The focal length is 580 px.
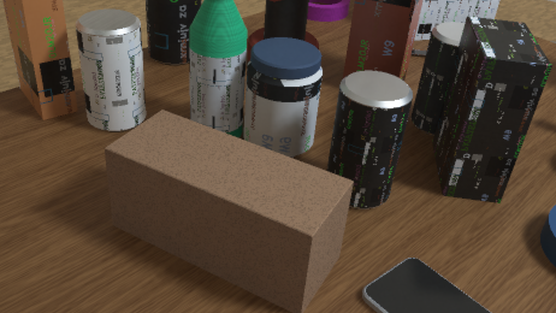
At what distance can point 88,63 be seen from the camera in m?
0.59

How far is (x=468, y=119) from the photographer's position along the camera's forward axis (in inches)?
21.32

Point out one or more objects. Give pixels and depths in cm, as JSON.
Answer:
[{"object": "can", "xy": [368, 134], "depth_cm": 51.3}, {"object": "jar", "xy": [283, 95], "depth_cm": 57.5}, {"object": "box", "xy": [37, 31], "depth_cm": 59.5}]

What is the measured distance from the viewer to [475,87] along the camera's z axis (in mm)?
522

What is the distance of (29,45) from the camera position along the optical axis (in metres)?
0.60

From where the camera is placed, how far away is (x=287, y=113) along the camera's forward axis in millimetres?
588

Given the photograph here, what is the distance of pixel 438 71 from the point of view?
643mm

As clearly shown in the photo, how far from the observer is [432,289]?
0.48m

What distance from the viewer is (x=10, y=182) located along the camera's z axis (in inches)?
22.02
